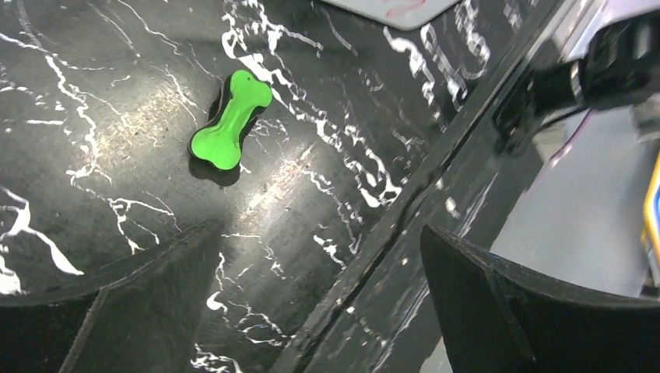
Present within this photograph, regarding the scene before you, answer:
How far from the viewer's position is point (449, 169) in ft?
1.28

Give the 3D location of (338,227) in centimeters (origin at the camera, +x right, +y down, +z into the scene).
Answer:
(1.4, 3.4, 31.1)

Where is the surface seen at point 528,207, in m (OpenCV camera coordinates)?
(0.279, 0.025, 0.456)

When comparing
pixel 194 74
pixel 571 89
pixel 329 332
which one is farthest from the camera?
pixel 571 89

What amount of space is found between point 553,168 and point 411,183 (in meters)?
0.28

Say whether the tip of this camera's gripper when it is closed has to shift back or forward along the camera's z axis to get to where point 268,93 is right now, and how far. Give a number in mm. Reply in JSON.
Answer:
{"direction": "forward", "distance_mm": 107}

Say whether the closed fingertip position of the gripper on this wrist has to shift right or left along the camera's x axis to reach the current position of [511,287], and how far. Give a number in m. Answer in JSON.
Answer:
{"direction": "right", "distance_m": 0.046}

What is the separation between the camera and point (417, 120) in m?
0.36

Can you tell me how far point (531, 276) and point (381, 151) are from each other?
10.18 inches

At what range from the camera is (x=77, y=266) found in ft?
0.70

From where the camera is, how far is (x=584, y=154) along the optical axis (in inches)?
21.01

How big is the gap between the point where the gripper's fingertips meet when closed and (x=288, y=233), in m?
0.14

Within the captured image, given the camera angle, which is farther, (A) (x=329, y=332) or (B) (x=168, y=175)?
(A) (x=329, y=332)

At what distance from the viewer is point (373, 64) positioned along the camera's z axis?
33.6 centimetres

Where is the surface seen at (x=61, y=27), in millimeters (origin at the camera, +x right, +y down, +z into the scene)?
(-169, -105, 214)

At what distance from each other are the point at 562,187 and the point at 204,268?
0.55 metres

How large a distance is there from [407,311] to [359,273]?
74mm

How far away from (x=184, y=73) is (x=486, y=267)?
242mm

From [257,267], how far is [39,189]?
0.502 ft

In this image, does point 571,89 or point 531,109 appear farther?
point 531,109

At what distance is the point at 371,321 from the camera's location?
0.33 metres

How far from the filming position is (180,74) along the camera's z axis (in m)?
0.25

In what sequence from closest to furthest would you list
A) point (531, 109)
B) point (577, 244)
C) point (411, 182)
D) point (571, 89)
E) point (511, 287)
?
point (511, 287) → point (411, 182) → point (571, 89) → point (531, 109) → point (577, 244)

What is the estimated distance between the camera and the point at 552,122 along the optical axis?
16.88 inches

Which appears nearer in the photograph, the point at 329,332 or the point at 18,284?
the point at 18,284

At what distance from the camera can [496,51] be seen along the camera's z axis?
1.429ft

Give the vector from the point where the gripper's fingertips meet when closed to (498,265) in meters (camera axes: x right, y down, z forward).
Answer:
(0.051, 0.004, -0.056)
